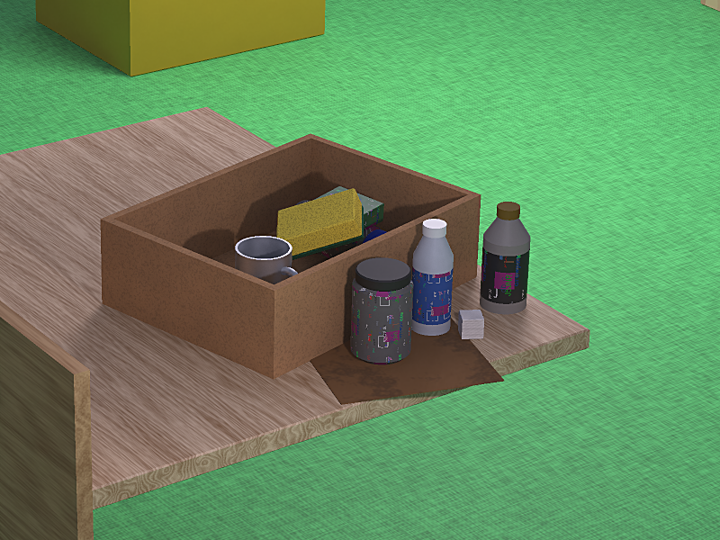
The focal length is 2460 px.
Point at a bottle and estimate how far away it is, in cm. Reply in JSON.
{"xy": [505, 262], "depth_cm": 314.1}
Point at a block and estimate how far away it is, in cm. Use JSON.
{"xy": [471, 324], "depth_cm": 309.4}
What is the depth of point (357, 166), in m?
3.337
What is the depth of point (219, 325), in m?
3.030
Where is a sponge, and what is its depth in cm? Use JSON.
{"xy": [321, 223], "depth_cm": 314.6}
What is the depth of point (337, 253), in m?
3.257
